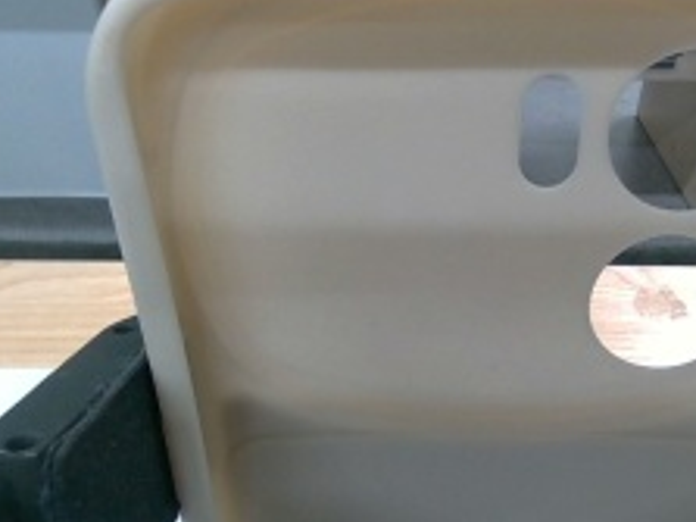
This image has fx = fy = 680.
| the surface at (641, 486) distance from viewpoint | 0.080 m |
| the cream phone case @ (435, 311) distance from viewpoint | 0.074 m |
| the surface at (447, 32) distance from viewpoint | 0.062 m |
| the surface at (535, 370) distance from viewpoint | 0.076 m |
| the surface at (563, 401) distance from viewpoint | 0.077 m |
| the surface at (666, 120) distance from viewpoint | 1.603 m |
